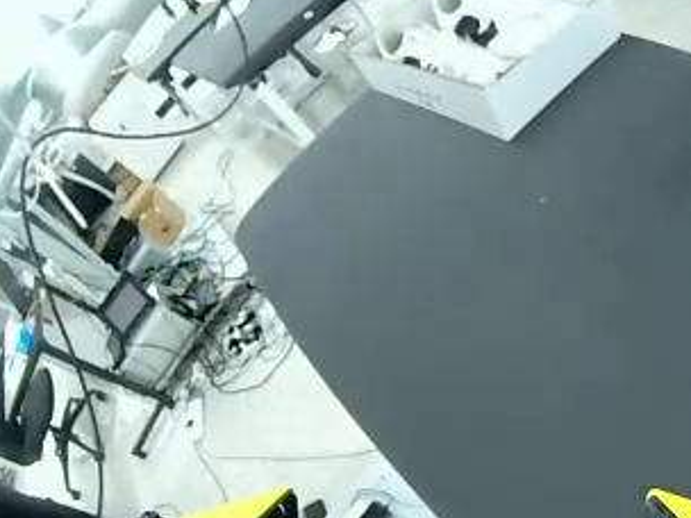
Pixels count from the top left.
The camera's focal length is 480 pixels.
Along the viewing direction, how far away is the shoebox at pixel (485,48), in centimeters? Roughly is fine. 65 centimeters
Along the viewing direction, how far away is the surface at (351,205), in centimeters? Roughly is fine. 76 centimeters
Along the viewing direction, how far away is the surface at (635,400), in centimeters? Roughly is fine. 38 centimeters
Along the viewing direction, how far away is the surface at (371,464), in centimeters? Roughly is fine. 136 centimeters
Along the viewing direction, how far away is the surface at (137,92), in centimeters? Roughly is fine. 350 centimeters
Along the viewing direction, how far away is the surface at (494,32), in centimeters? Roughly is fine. 69 centimeters
